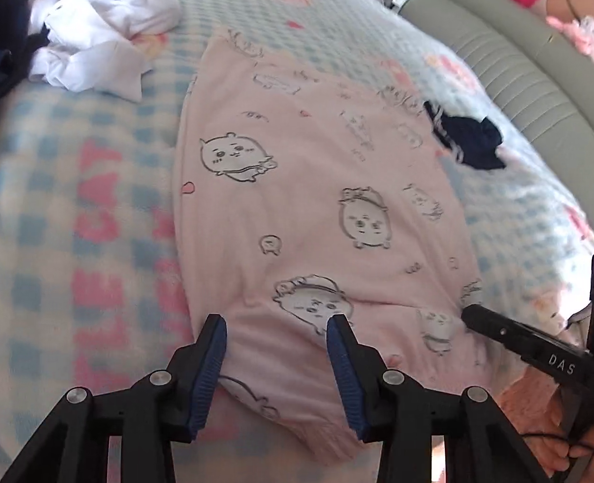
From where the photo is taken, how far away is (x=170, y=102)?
171 mm

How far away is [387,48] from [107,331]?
0.797 meters

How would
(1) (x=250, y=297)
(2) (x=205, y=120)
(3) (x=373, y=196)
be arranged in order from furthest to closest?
1. (3) (x=373, y=196)
2. (2) (x=205, y=120)
3. (1) (x=250, y=297)

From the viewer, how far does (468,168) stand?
39.9cm

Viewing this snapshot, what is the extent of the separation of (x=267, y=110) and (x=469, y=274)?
0.208m

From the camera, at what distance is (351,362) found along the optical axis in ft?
0.284

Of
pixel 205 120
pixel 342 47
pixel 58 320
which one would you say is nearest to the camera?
pixel 58 320

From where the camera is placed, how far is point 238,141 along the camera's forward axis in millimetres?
169

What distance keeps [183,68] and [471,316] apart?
304 millimetres

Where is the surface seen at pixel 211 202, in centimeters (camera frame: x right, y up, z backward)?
(-4.2, 2.0, -14.1)

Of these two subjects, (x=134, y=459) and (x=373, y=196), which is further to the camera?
(x=373, y=196)

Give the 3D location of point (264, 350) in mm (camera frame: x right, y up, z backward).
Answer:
(-14, -47, -119)

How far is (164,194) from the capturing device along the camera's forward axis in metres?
0.135

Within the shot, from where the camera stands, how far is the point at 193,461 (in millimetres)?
85

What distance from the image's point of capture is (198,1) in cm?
33.1

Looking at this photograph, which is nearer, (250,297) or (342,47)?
(250,297)

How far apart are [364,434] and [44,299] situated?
124 millimetres

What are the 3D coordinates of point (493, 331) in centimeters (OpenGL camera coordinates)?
(14.7, -6.5, -17.3)

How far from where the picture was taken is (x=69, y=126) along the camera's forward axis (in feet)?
0.393

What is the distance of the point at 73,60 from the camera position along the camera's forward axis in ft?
0.419

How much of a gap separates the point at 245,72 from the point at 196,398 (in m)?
0.240

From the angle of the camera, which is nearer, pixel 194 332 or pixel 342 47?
pixel 194 332

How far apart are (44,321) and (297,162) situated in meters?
0.160
